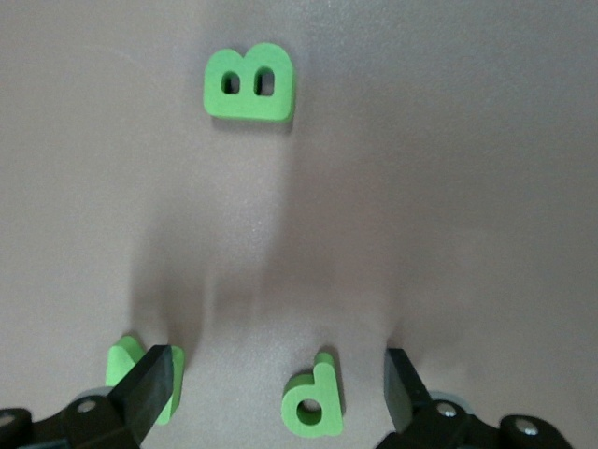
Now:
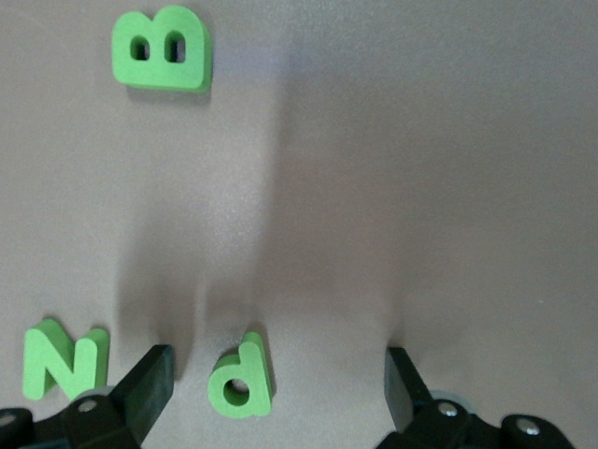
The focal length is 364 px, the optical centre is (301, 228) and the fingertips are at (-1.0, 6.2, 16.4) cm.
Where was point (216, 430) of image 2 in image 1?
out of view
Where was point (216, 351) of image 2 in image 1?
[287, 371]
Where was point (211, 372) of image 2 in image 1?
[284, 391]
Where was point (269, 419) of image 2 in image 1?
[338, 438]
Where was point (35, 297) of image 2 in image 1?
[115, 316]
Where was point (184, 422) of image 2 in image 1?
[255, 441]
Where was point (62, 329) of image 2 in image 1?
[140, 346]
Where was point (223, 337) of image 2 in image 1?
[294, 357]
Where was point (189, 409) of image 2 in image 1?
[261, 428]
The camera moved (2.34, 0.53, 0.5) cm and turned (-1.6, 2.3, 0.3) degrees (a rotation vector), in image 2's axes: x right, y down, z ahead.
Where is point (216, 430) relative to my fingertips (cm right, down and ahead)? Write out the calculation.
Same point in image 1: out of view, so can't triangulate
Depth by eye ≈ 15.3 cm
Right of the camera = (x − centre x) × depth ÷ focal length = (216 − 301) × 15.3 ÷ 364 = -3.6 cm
Down from the camera = (y − centre y) × depth ÷ focal length = (430 − 228) × 15.3 ÷ 364 = 8.5 cm
From the fingertips = (right, down, depth) − fingertips = (-3.6, 8.5, 15.3) − (-1.0, 6.2, 16.4) = (-2.6, 2.3, -1.1) cm
Is that point where the fingertips would close? no
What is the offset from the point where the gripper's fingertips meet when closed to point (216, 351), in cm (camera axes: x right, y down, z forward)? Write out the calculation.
Same point in image 1: (287, 371)
Lens distortion: small
Corrected for the turn = (287, 371) rotated by (1.6, -2.3, -0.3) degrees = (273, 360)
Disparity in x = 273 − 216 = 57 px
Pixels from centre = 273 − 301 = -28 px
Depth = (focal length × move right − pixels from centre × move ahead) ÷ disparity = (364 × 2.34 − (-28) × 0.5) ÷ 57 = (851.76 − (-14)) ÷ 57 = 865.76 ÷ 57 = 15.2 cm
Right of the camera = (x − centre x) × depth ÷ focal length = (216 − 301) × 15.2 ÷ 364 = -3.5 cm
Down from the camera = (y − centre y) × depth ÷ focal length = (351 − 228) × 15.2 ÷ 364 = 5.1 cm
From the fingertips = (right, down, depth) − fingertips = (-3.5, 5.1, 15.2) − (-1.0, 6.2, 16.4) = (-2.5, -1.1, -1.2) cm
Is that point where the fingertips would close? maybe
